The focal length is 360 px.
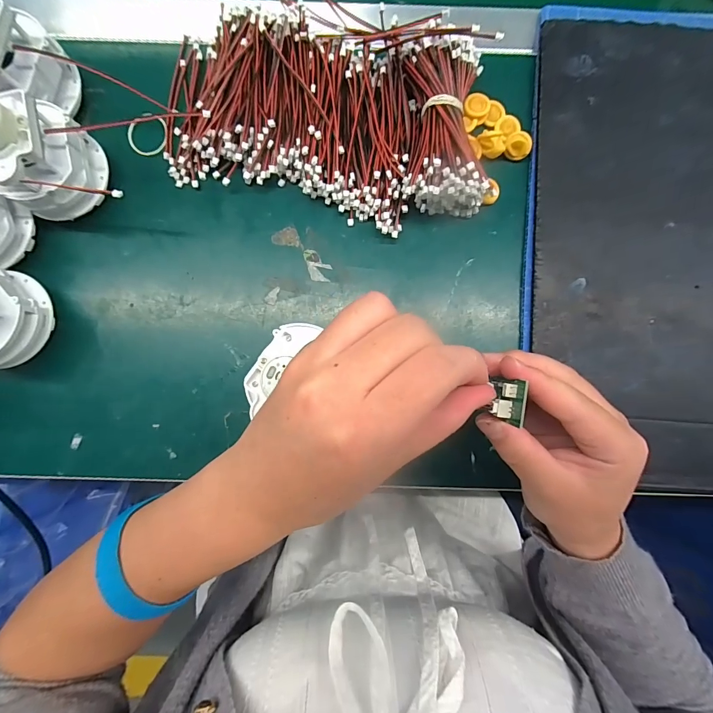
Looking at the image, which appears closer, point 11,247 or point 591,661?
point 591,661

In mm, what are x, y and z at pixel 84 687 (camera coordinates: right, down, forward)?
(-148, 181, 198)

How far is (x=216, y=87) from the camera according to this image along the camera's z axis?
0.906ft

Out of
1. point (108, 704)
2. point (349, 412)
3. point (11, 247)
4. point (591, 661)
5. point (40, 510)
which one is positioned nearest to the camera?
point (349, 412)

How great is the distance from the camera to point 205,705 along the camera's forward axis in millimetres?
181

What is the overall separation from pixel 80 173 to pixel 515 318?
33.4 cm

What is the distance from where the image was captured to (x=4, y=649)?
202mm

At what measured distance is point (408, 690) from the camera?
0.18m

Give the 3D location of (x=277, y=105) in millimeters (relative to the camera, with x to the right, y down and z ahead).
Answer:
(-60, -191, 275)

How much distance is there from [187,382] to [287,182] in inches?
6.88

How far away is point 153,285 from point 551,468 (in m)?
0.30

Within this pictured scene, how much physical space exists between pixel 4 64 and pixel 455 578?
0.52 meters

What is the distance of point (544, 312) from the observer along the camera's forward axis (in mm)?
272

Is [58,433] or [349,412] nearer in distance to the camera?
[349,412]

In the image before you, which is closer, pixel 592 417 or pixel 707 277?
pixel 592 417

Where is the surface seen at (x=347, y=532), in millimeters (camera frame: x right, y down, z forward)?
(-8, 168, 347)

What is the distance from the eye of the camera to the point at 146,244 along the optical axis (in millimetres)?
284

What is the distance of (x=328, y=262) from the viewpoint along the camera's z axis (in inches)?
11.23

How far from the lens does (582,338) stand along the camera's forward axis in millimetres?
271

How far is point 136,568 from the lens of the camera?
0.596ft

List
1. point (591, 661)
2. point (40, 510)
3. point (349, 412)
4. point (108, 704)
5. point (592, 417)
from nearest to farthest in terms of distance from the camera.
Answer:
point (349, 412)
point (592, 417)
point (108, 704)
point (591, 661)
point (40, 510)

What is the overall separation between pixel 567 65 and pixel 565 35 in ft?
0.09

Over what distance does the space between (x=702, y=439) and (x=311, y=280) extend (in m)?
0.31
